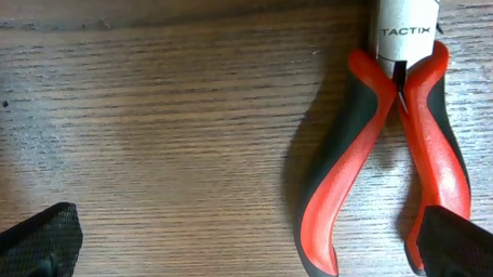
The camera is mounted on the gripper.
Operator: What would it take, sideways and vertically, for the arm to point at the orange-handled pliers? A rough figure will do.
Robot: 34 millimetres right, 43 millimetres up
